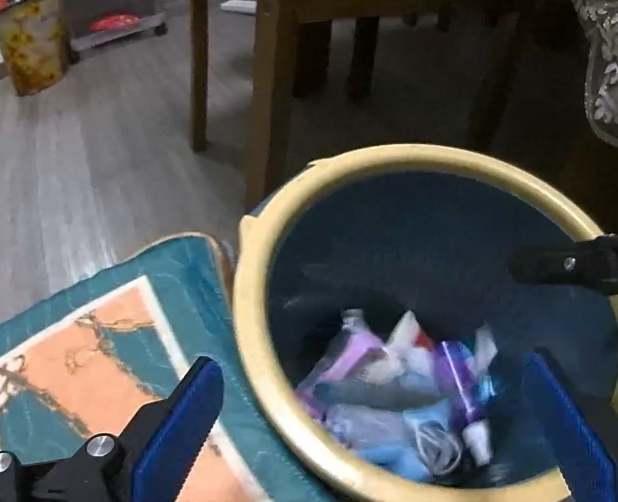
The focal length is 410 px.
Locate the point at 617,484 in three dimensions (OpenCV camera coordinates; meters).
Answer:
(0.058, 0.047, 0.052)

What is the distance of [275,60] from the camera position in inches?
13.06

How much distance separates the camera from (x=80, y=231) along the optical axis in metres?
0.597

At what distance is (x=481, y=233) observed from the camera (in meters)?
0.322

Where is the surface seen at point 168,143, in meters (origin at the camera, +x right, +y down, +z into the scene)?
(-0.278, -0.205, 0.741)

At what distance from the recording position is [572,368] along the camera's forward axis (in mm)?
250

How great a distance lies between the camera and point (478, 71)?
1005 mm

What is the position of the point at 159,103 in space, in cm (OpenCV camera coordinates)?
(-35.2, -33.0, 84.5)

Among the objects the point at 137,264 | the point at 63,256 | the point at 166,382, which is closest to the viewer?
the point at 166,382

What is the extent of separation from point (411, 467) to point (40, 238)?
0.649 m

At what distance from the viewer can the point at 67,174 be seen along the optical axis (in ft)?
2.258

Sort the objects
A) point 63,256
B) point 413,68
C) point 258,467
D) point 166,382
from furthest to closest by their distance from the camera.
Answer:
1. point 413,68
2. point 63,256
3. point 166,382
4. point 258,467

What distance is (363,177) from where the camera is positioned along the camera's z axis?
28.8 cm

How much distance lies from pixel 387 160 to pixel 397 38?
1044 millimetres

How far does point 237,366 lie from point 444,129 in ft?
2.406

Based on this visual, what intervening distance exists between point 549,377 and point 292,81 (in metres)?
0.338

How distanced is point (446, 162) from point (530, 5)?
0.298 m

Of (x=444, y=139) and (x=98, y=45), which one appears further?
(x=98, y=45)

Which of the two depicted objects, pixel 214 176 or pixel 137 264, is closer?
pixel 137 264

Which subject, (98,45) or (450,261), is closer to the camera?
(450,261)

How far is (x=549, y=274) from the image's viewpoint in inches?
5.99

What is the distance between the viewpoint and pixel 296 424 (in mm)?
167

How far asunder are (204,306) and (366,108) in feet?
2.308
